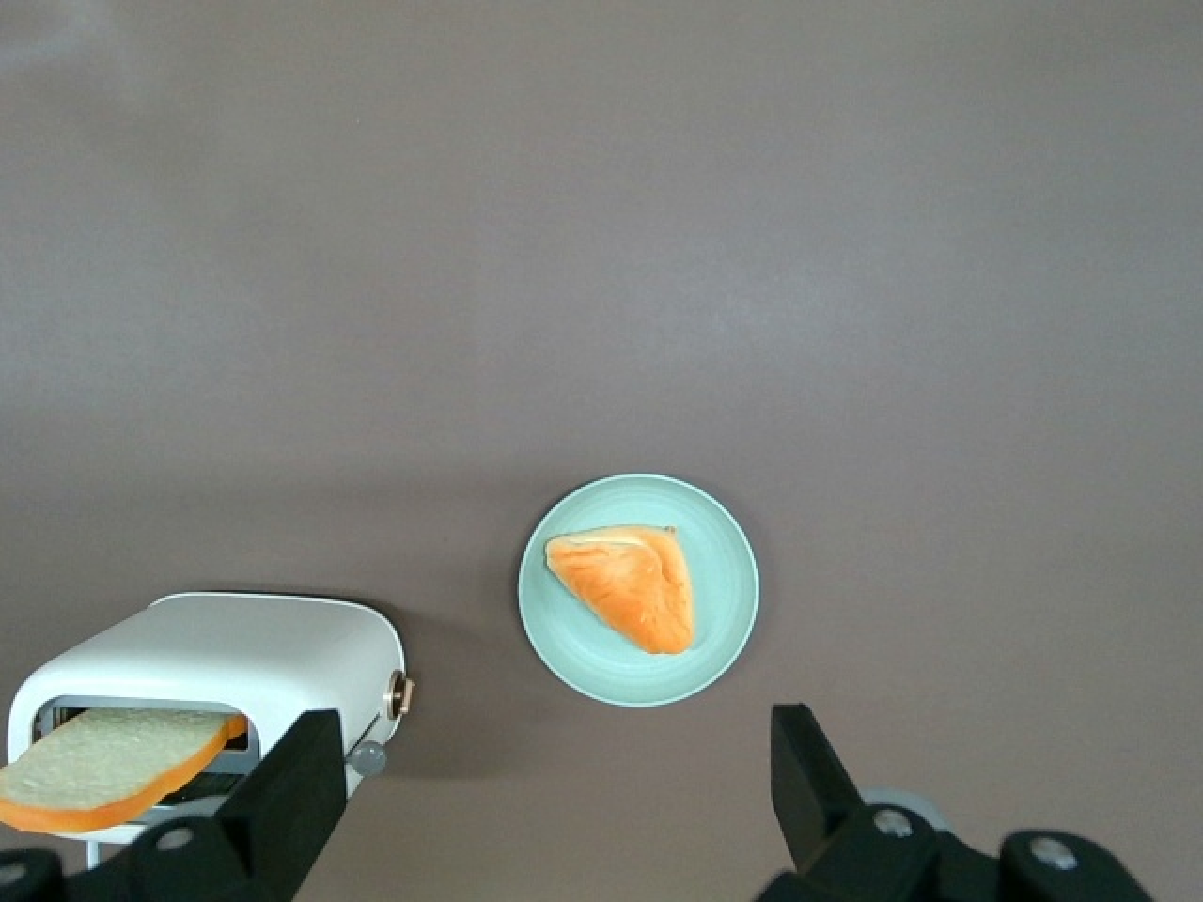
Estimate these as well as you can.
will need to grip the bread slice at (628,572), how wide is it
(in centimetres) Digits only.
10.0
Please estimate how far the toaster at (269,658) lies from the bread slice at (628,572). (in centimetres) Digits only.
26.9
